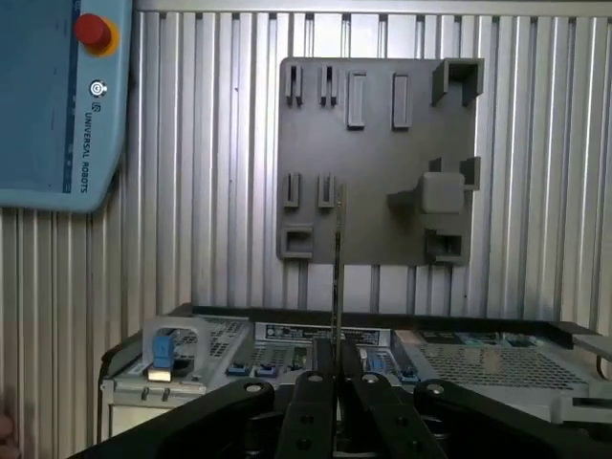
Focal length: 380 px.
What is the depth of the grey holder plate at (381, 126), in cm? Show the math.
Actual size: about 21.7 cm
Opposite edges: (379, 264), (380, 59)
Size in the image = sqrt((380 - 379)^2 + (264 - 59)^2) = 205 px
Distance from the camera = focal length * actual size / size in the image = 380 * 21.7 / 205 = 40.2 cm
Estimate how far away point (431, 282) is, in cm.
40.9
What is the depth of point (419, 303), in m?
0.410
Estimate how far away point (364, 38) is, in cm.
40.2
